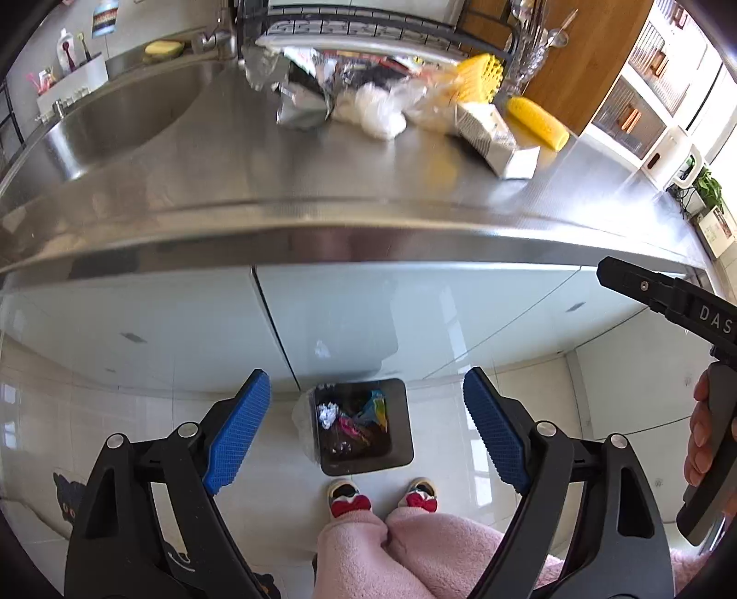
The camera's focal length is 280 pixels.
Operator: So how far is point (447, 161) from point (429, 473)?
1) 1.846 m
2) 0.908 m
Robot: 2)
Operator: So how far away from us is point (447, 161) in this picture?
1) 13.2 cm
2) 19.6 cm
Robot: 2)
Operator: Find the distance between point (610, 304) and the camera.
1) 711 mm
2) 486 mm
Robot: 2)
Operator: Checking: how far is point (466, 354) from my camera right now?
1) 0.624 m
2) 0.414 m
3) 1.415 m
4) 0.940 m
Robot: 1)
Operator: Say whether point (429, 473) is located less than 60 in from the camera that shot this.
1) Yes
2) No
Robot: 1)
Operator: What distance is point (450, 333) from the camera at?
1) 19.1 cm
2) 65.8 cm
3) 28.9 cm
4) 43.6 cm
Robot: 4)
